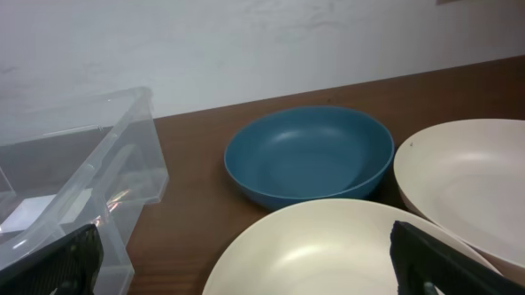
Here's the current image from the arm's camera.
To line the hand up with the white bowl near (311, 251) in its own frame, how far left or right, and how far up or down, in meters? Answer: right by 0.067 meters, down by 0.140 meters
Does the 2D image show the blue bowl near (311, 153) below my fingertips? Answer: no
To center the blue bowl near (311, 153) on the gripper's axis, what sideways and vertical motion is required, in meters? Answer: right by 0.101 meters, down by 0.125 meters
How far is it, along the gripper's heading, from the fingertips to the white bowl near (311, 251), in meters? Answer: about 0.127 meters
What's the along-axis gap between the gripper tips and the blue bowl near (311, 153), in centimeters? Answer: about 29.3 centimeters
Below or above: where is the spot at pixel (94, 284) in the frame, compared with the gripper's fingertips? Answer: below
